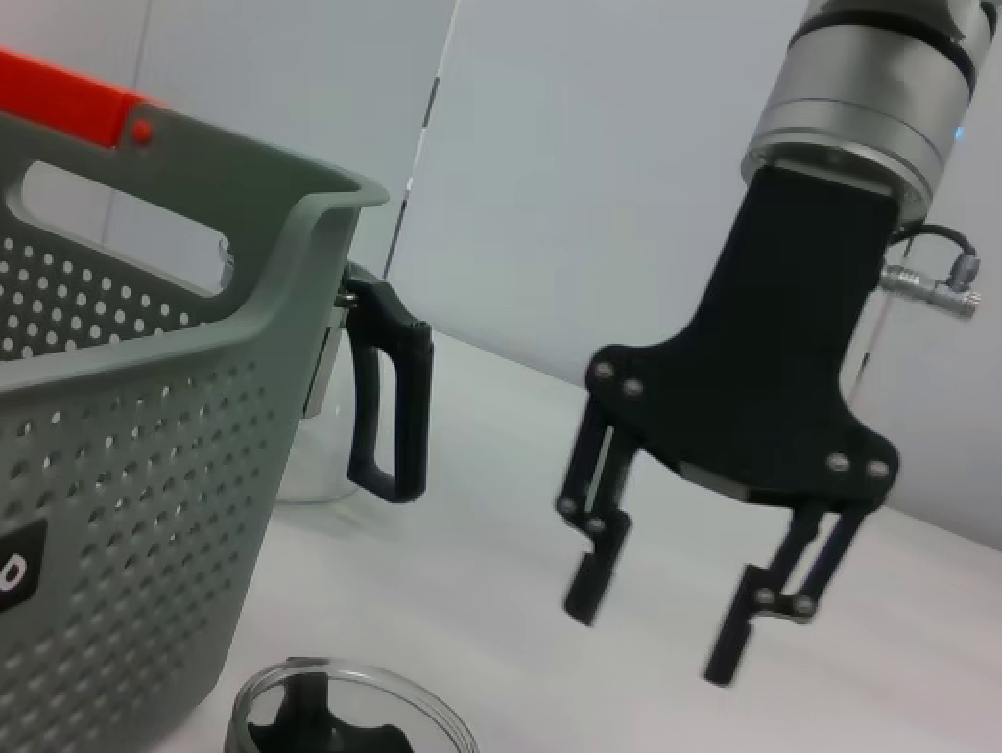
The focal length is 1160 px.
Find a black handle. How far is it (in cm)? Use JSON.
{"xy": [381, 323], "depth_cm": 56.8}
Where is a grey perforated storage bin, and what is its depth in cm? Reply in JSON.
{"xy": [31, 534], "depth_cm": 28.0}
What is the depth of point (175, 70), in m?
0.69
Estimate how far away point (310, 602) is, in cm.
51.1
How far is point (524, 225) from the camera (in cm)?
96.4
